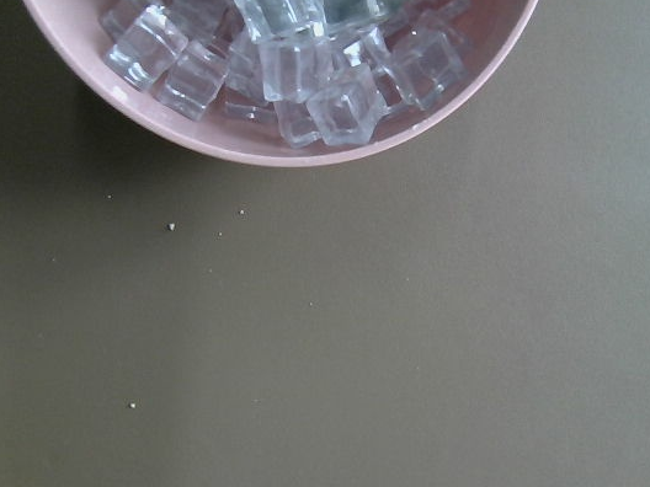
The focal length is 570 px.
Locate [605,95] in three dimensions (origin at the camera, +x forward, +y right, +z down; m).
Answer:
(0.308, 0.154, -0.082)

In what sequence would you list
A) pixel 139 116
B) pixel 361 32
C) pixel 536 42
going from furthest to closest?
pixel 536 42 > pixel 361 32 > pixel 139 116

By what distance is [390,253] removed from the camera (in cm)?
31.1

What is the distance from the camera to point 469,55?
22.9 cm

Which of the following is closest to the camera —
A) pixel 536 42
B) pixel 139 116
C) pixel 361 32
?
pixel 139 116

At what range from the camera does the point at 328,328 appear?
313mm

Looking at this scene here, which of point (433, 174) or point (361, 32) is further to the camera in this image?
point (433, 174)

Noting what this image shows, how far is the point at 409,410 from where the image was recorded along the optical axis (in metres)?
0.319

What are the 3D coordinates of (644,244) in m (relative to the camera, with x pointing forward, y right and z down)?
(0.316, 0.181, 0.000)

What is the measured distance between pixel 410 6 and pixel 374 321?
16.0 cm

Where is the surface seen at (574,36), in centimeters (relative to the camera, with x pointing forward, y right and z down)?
(30.5, 13.5, -11.2)

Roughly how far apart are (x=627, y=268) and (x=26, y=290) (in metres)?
0.329

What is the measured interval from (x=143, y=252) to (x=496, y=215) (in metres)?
0.192

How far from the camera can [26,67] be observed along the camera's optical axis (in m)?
0.298

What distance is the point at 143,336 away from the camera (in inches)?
12.22

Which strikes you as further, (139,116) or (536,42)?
(536,42)

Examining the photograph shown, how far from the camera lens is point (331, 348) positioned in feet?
1.031

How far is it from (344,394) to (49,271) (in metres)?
0.170

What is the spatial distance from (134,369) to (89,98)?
144 mm

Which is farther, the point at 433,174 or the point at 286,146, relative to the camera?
the point at 433,174

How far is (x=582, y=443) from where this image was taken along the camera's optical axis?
324mm

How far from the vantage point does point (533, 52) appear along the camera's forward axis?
0.305 m

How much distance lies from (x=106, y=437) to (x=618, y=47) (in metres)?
0.352
